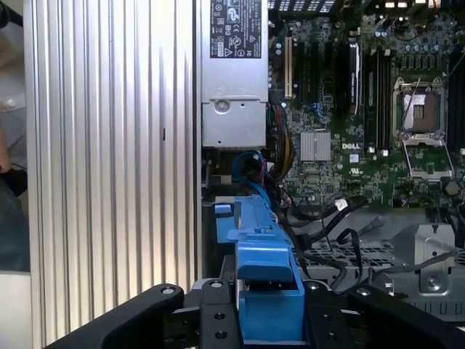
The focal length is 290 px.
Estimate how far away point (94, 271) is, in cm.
45.8
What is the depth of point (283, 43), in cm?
41.0
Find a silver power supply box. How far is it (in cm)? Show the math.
Pixel: (235, 25)
Edge pixels: (201, 74), (267, 74)
Apparent size = 267 - 201 = 66 px
Real size ~ 6.4 cm
Distance from the camera = focal length * real size / apparent size = 290 * 6.4 / 66 = 28.1 cm
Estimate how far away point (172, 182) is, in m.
0.451
